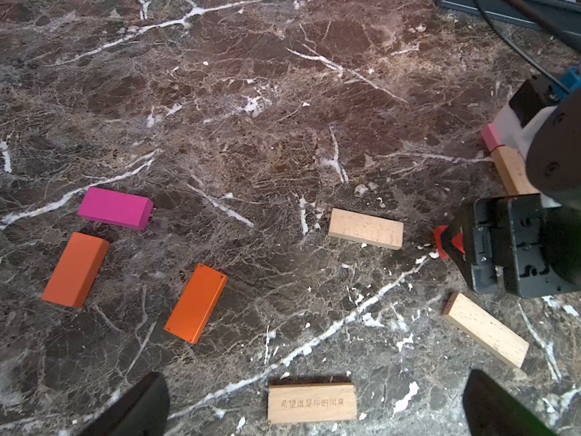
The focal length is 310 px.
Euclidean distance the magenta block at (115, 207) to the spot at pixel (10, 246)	10.4 cm.
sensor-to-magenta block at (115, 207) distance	31.3 cm.
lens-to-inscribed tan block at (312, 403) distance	25.8 cm.
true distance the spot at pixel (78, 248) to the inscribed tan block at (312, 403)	24.9 cm.
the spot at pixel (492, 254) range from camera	22.2 cm.
